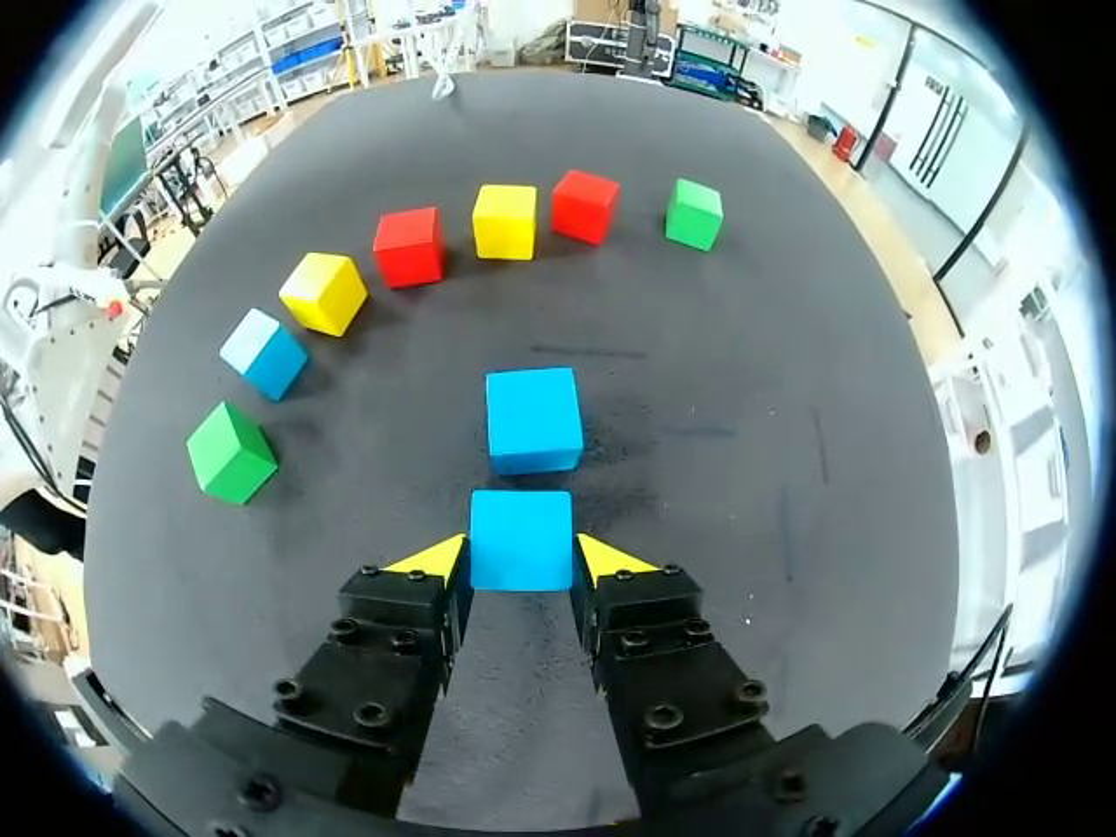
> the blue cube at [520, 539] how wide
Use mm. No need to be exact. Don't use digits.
twenty-eight millimetres
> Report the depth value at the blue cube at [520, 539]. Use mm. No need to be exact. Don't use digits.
ninety-seven millimetres
